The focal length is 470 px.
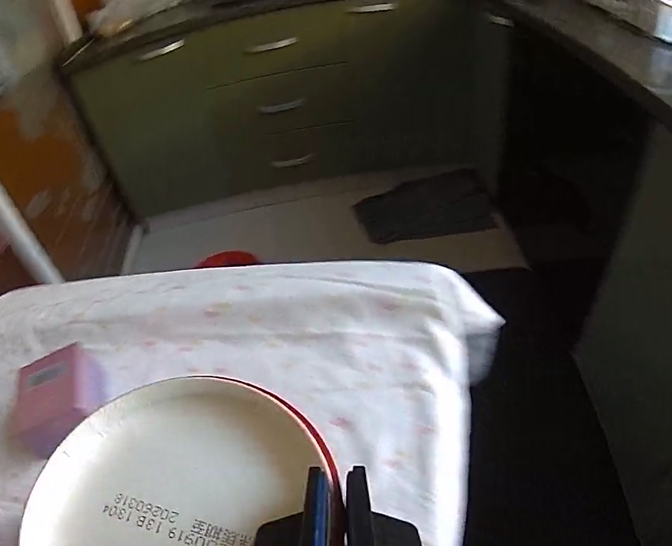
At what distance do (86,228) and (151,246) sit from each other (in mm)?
367

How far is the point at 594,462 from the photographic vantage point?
2.952 feet

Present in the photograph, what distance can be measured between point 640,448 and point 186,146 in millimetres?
1562

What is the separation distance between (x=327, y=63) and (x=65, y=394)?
4.259 ft

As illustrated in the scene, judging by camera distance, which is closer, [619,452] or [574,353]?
[619,452]

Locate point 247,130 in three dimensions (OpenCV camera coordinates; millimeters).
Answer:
(-290, -485, 1518)

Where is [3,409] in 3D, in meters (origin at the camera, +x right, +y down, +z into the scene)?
(-0.370, 0.132, 0.411)

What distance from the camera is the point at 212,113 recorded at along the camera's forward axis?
1454mm

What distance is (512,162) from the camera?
1290 mm

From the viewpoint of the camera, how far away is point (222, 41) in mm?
1290

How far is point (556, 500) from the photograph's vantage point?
861mm

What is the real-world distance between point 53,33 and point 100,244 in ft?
2.54

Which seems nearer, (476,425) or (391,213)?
(476,425)

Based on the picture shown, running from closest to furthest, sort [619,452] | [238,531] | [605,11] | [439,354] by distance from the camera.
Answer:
[238,531], [439,354], [619,452], [605,11]

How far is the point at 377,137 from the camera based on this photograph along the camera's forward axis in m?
1.59

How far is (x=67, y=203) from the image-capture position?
4.141 feet

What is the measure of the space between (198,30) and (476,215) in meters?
1.08

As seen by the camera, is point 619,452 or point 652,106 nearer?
point 652,106

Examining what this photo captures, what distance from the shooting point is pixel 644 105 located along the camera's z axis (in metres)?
0.62

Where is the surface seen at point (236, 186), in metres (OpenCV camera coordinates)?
(-0.357, -0.323, 1.684)

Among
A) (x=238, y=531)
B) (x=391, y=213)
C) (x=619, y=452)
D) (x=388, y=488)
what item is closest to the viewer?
(x=238, y=531)

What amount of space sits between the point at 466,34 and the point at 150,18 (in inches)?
40.30

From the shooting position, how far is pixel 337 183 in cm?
174.1
